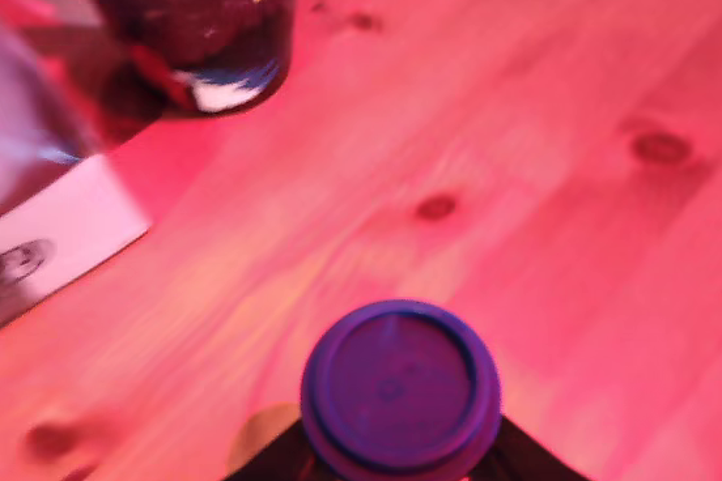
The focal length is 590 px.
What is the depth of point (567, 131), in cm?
26.5
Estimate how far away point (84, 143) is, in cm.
17.8
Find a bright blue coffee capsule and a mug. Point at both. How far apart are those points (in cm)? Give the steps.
Bright blue coffee capsule: pixel (402, 413), depth ≈ 9.0 cm
Mug: pixel (204, 28), depth ≈ 19.9 cm
Difference across the image ≈ 12.2 cm
Depth difference = 19.9 - 9.0 = 10.9 cm
Straight-line distance = √(difference across the image² + depth difference²) = √(12.2² + 10.9²) = 16.4 cm
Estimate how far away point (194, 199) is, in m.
0.235
